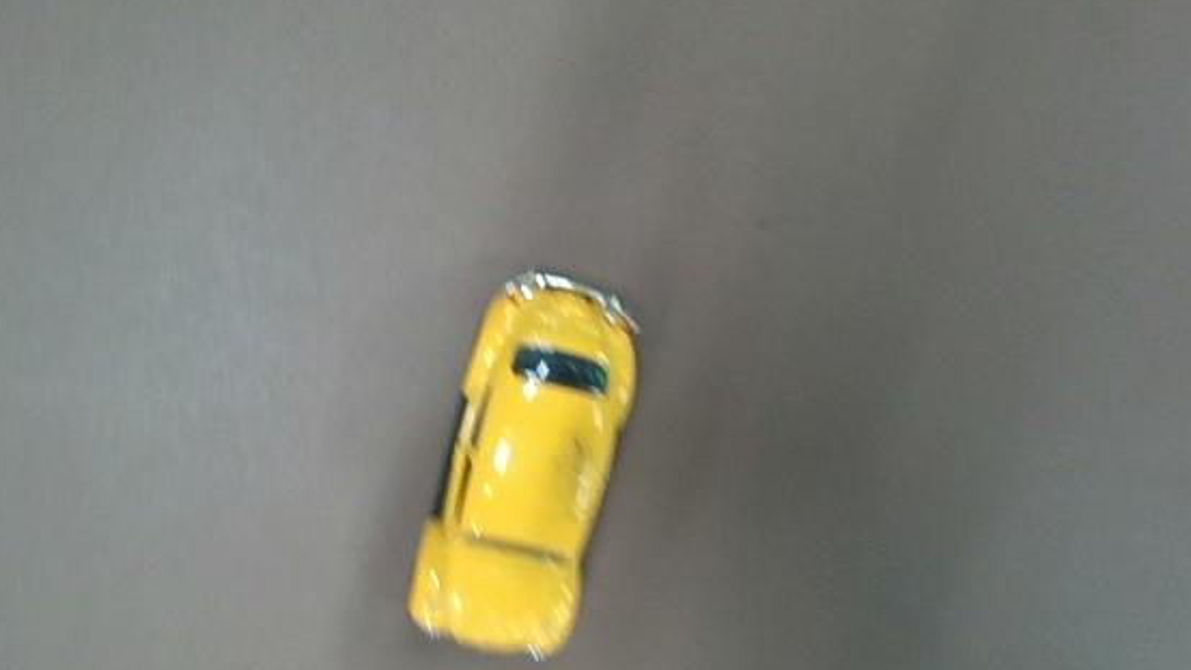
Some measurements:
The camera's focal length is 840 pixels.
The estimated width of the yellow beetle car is two inches.
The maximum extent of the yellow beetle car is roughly four inches.
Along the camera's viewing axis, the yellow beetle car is nine inches out.
